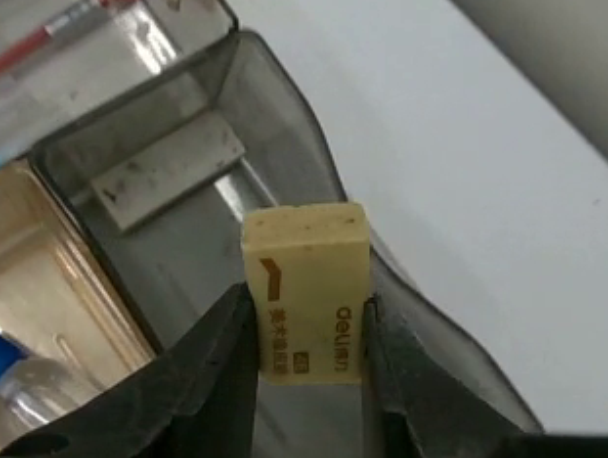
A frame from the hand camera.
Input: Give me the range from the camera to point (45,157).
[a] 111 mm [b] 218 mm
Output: [b]
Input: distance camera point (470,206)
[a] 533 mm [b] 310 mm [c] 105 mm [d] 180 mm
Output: [b]
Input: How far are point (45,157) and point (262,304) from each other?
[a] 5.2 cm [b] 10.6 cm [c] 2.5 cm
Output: [b]
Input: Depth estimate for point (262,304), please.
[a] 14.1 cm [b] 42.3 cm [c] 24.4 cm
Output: [a]
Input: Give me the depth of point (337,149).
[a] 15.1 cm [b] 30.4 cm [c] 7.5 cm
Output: [b]
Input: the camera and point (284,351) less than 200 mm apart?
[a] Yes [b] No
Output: [a]
